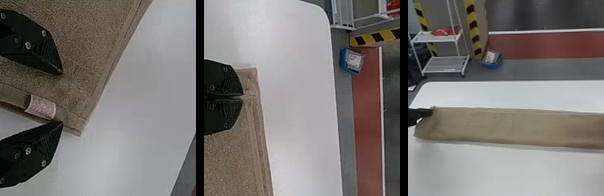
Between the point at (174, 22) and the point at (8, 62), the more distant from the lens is the point at (174, 22).
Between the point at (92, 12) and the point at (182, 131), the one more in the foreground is the point at (92, 12).
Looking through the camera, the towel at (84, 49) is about 0.204 m away.
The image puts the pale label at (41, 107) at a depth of 0.186 m.
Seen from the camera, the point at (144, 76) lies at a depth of 0.250 m.
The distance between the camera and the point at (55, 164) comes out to 0.222 m.
